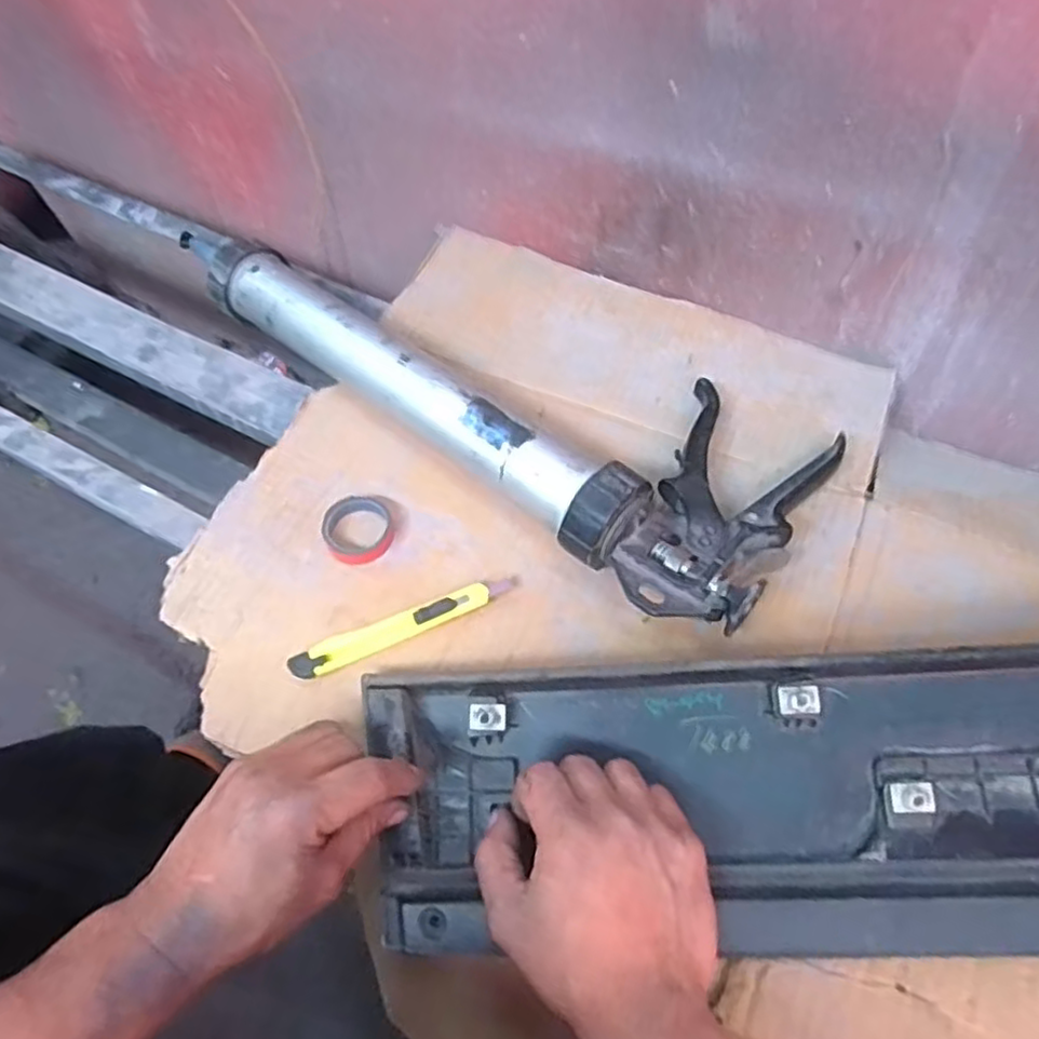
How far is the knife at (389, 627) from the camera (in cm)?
45.5
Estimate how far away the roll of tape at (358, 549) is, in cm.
48.8
